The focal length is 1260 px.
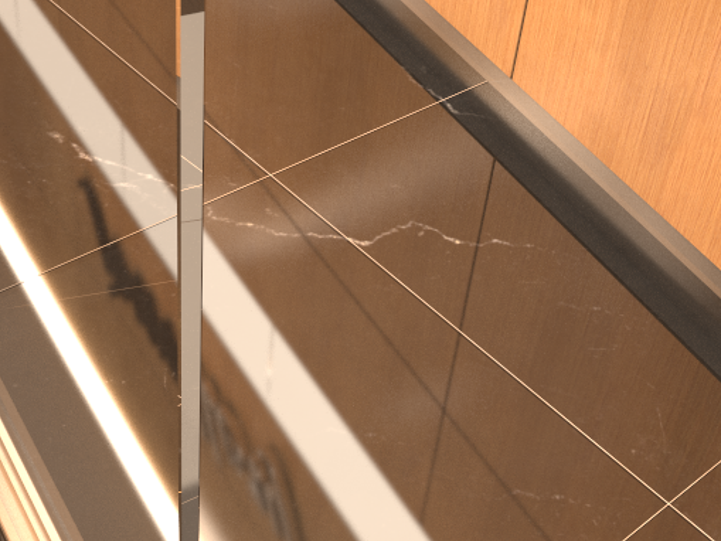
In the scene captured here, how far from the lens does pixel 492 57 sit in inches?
104

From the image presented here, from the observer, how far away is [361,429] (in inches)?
78.6

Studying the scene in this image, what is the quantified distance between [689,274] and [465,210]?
44cm

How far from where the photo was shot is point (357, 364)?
2099mm

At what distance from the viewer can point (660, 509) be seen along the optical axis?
6.33 feet

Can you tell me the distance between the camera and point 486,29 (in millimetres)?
2627

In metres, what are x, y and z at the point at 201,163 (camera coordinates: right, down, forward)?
(-0.11, -0.07, 0.87)

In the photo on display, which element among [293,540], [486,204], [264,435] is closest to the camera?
[293,540]

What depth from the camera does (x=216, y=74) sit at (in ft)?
8.84

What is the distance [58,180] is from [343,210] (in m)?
1.27

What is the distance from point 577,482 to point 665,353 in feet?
1.17

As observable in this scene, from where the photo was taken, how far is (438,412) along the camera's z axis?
2036mm

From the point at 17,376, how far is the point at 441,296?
860 millimetres

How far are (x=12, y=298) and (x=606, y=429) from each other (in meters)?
1.00

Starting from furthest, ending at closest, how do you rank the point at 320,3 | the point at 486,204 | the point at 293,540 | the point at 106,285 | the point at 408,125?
1. the point at 320,3
2. the point at 408,125
3. the point at 486,204
4. the point at 293,540
5. the point at 106,285

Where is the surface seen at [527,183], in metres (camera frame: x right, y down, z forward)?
(0.34, -0.18, 2.51)

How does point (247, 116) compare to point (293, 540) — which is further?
point (247, 116)

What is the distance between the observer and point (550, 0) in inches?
95.0

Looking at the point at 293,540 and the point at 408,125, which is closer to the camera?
the point at 293,540

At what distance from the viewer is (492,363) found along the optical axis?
2128mm

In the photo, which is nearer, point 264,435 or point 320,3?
point 264,435

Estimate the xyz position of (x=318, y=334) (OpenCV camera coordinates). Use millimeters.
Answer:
(-71, 109, 2142)

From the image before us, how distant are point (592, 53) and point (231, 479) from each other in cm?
106
